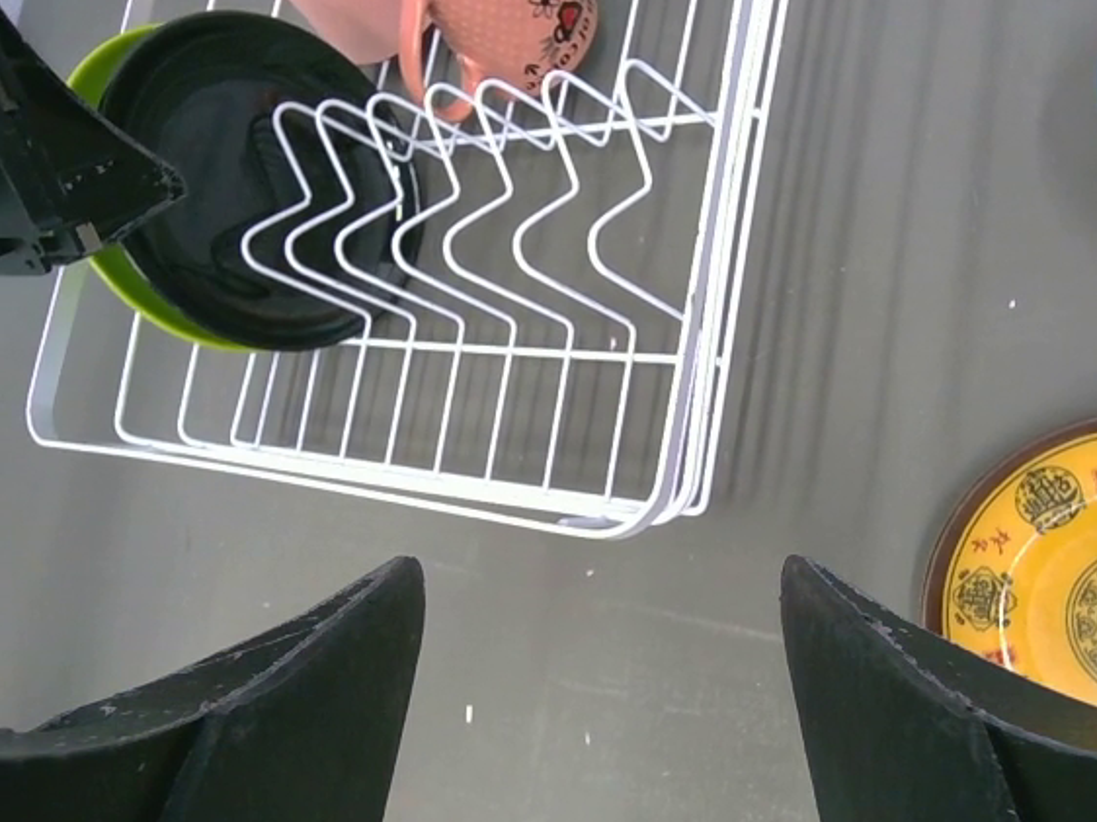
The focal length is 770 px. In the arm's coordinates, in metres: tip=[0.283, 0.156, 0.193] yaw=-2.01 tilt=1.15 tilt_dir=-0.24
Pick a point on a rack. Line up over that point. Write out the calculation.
Rack: at (531, 379)
Where the gripper would land: (781, 613)
Error right in the picture ≈ -0.115 m
Error up in the picture ≈ 0.113 m
Picture right, in the arm's axes = (cos(yaw), sin(yaw)) = (cos(-2.01), sin(-2.01)) = (-0.425, -0.905)
Picture up, in the arm's axes = (-sin(yaw), cos(yaw)) = (0.905, -0.425)
Move = error right × picture right + error up × picture up = -0.115 × (-0.425, -0.905) + 0.113 × (0.905, -0.425) = (0.151, 0.056) m
Target = tip + move = (0.283, 0.156) + (0.151, 0.056) = (0.434, 0.212) m
Length of the move = √(0.151² + 0.056²) = 0.161 m
Lined up before moving (within 0.02 m)? 0.161 ≥ 0.02, so no
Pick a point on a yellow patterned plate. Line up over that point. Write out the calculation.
Yellow patterned plate: at (1086, 571)
Where the gripper would land: (781, 613)
Error right in the picture ≈ 0.110 m
Error up in the picture ≈ 0.013 m
Picture right, in the arm's axes = (cos(yaw), sin(yaw)) = (cos(-2.01), sin(-2.01)) = (-0.425, -0.905)
Picture up, in the arm's axes = (-sin(yaw), cos(yaw)) = (0.905, -0.425)
Move = error right × picture right + error up × picture up = 0.110 × (-0.425, -0.905) + 0.013 × (0.905, -0.425) = (-0.035, -0.105) m
Target = tip + move = (0.283, 0.156) + (-0.035, -0.105) = (0.248, 0.051) m
Length of the move = √((-0.035)² + (-0.105)²) = 0.111 m
Lined up before moving (within 0.02 m)? 0.111 ≥ 0.02, so no
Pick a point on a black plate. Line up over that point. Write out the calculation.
Black plate: at (198, 92)
Where the gripper would land: (781, 613)
Error right in the picture ≈ -0.222 m
Error up in the picture ≈ 0.223 m
Picture right, in the arm's axes = (cos(yaw), sin(yaw)) = (cos(-2.01), sin(-2.01)) = (-0.425, -0.905)
Picture up, in the arm's axes = (-sin(yaw), cos(yaw)) = (0.905, -0.425)
Move = error right × picture right + error up × picture up = -0.222 × (-0.425, -0.905) + 0.223 × (0.905, -0.425) = (0.296, 0.106) m
Target = tip + move = (0.283, 0.156) + (0.296, 0.106) = (0.579, 0.262) m
Length of the move = √(0.296² + 0.106²) = 0.314 m
Lined up before moving (within 0.02 m)? 0.314 ≥ 0.02, so no
